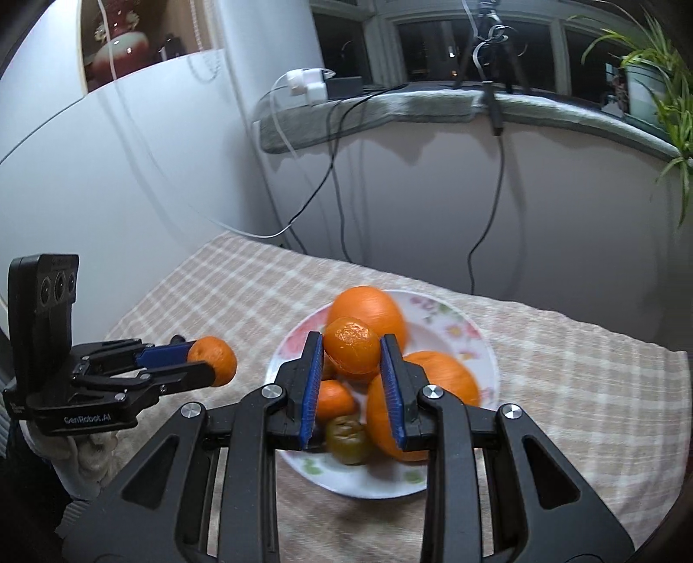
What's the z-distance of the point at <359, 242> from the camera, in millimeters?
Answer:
546 millimeters
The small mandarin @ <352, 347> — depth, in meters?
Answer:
0.112 meters
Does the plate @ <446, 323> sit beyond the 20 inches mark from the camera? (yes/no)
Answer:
no
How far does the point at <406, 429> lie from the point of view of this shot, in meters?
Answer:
0.067 meters
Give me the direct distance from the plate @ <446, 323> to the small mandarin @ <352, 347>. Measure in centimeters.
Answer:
13.4 centimeters
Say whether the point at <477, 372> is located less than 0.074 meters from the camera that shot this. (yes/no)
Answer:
no
